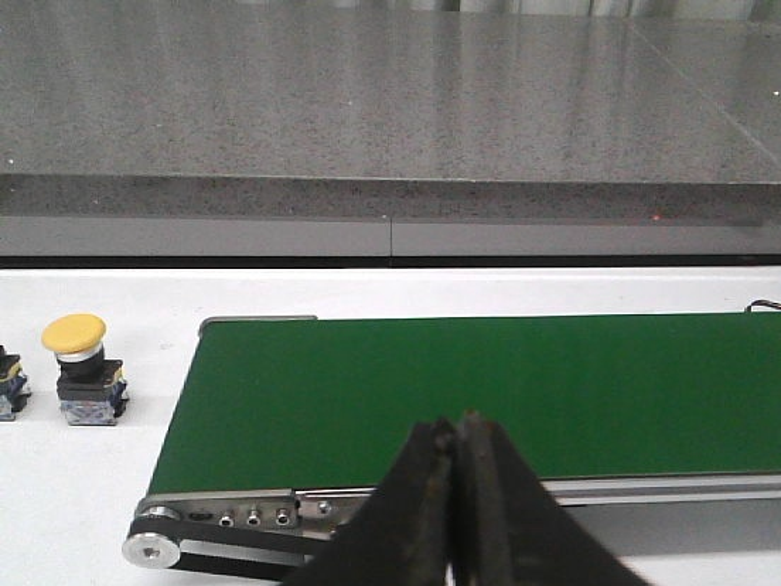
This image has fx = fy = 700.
required jaw opening for the yellow button @ (74, 333) (cm)	3.8
